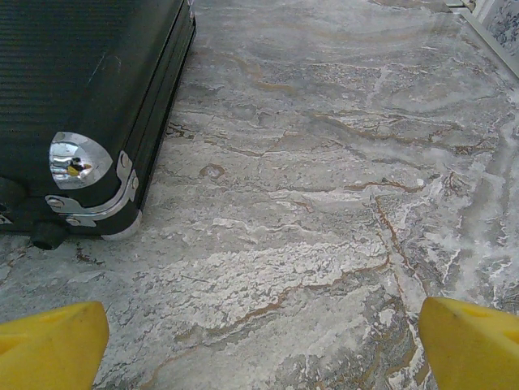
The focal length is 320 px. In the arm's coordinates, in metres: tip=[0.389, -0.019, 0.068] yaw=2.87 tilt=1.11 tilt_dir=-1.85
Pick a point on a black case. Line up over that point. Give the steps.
Black case: pixel (81, 106)
Spot straight below the gripper: (263, 354)
Offset right in the image ~ -0.071 m
Offset up in the image ~ 0.076 m
Image right, in the arm's axes = (cos(yaw), sin(yaw)) = (cos(2.87), sin(2.87)) = (-0.963, 0.268)
Image up, in the arm's axes = (-sin(yaw), cos(yaw)) = (-0.268, -0.963)
Move = offset right * image right + offset up * image up = -0.071 * (-0.963, 0.268) + 0.076 * (-0.268, -0.963) = (0.048, -0.092) m
Goal = tip + move = (0.389, -0.019) + (0.048, -0.092) = (0.437, -0.111) m
Distance to move = sqrt(0.048**2 + (-0.092)**2) = 0.104 m
Already lined up (within 0.02 m)? 0.104 >= 0.02, so no
